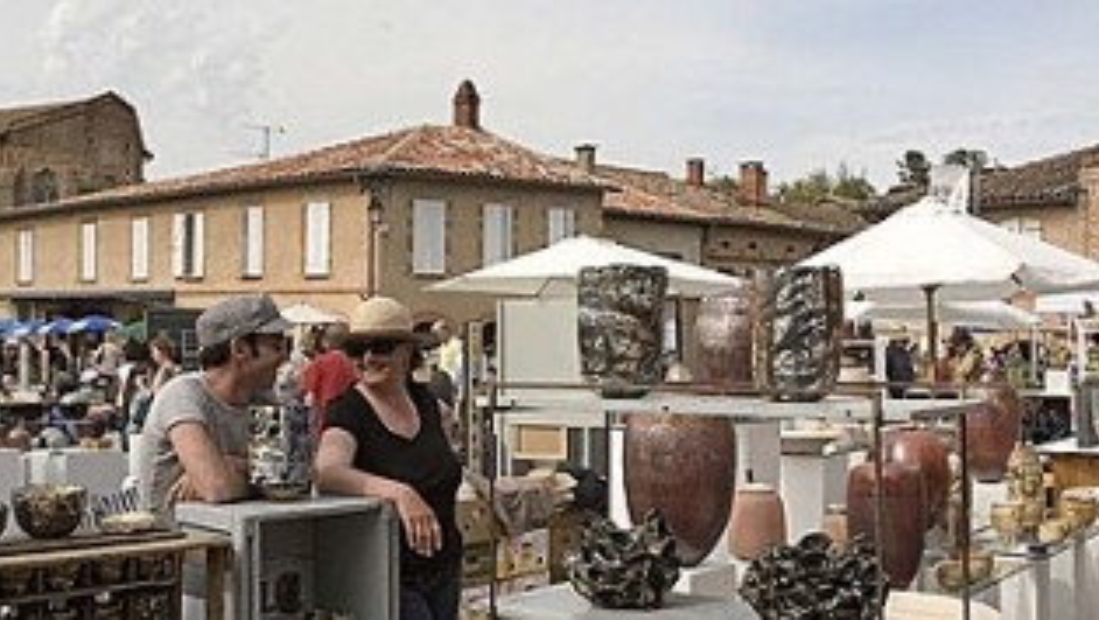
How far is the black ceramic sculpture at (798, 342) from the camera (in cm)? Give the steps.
Edges: (803, 266), (803, 401)
Real span ≈ 24.8 cm
Span in the image = 401 − 266 = 135 px
Focal length ≈ 1640 px
Depth = focal length × real span ÷ span in the image = 1640 × 24.8 ÷ 135 = 301.3 cm
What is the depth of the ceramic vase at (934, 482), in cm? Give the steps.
Edges: (894, 428), (943, 517)
Real span ≈ 25.2 cm
Span in the image = √((943 − 894)² + (517 − 428)²) = 102 px
Depth = focal length × real span ÷ span in the image = 1640 × 25.2 ÷ 102 = 405.2 cm
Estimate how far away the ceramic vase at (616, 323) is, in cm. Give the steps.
Edges: (621, 263), (621, 397)
Real span ≈ 26.3 cm
Span in the image = 397 − 263 = 134 px
Depth = focal length × real span ÷ span in the image = 1640 × 26.3 ÷ 134 = 321.9 cm
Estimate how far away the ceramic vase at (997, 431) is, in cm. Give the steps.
Edges: (996, 382), (990, 480)
Real span ≈ 34.6 cm
Span in the image = √((996 − 990)² + (480 − 382)²) = 98 px
Depth = focal length × real span ÷ span in the image = 1640 × 34.6 ÷ 98 = 579.0 cm
